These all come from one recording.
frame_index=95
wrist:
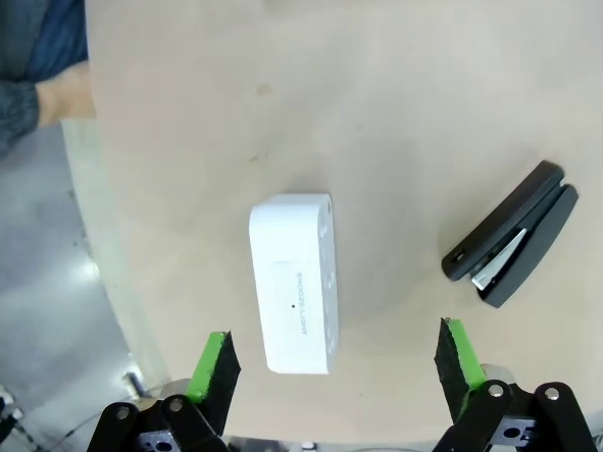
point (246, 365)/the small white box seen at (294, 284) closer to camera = The small white box seen at (294, 284).
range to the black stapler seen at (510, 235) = 24.3 cm.
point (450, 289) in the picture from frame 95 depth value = 29.1 cm.
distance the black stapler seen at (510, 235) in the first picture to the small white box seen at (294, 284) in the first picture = 16.3 cm.
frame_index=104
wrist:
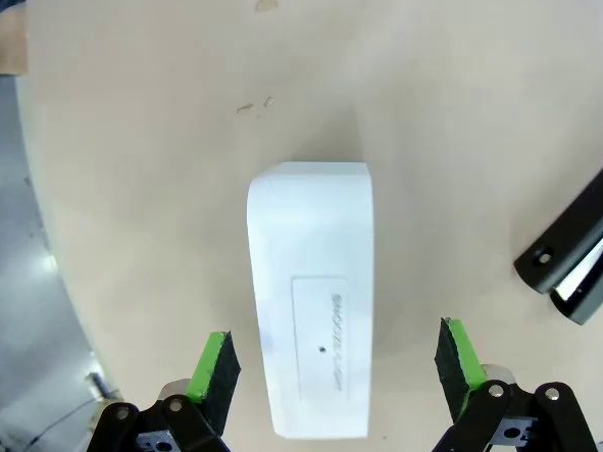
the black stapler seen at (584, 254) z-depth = 15.6 cm.
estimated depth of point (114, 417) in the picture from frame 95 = 8.5 cm.
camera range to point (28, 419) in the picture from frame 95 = 206.5 cm.
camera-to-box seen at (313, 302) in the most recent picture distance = 14.0 cm.
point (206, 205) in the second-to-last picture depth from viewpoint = 32.9 cm.
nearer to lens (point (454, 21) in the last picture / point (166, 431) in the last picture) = Point (166, 431) in the last picture.
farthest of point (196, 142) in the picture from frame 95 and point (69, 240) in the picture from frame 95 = Point (69, 240) in the picture from frame 95.
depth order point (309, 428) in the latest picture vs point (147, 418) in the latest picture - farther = Point (309, 428) in the latest picture.
